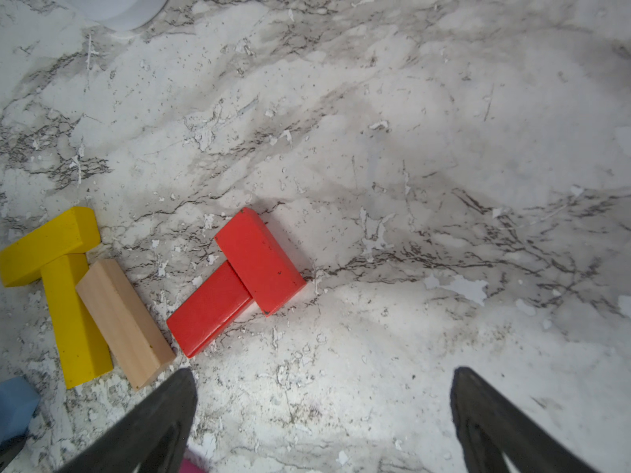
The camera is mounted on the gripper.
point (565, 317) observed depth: 0.139 m
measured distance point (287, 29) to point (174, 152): 0.117 m
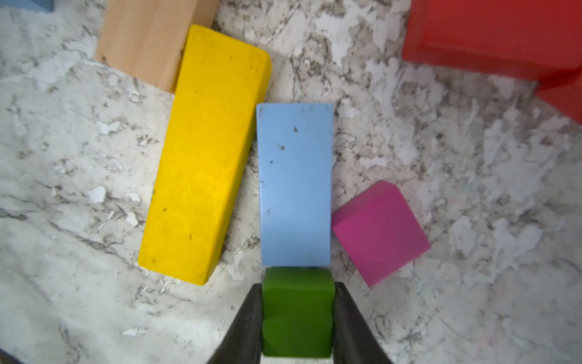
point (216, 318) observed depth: 0.104 m
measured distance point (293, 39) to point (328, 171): 0.055 m
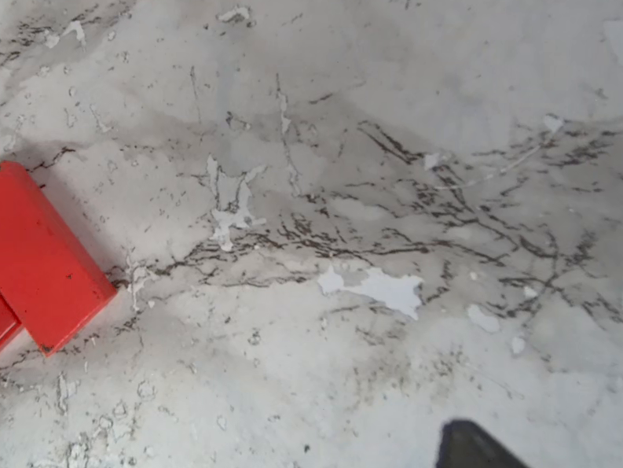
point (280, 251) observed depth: 0.192 m
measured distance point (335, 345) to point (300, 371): 0.014 m
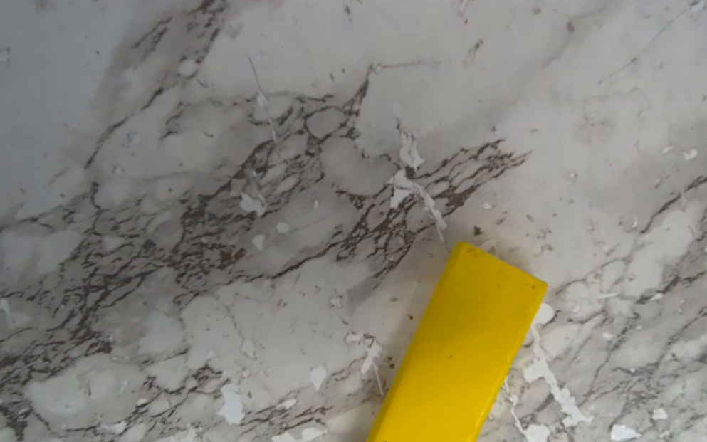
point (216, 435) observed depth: 0.168 m
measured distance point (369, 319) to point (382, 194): 0.040 m
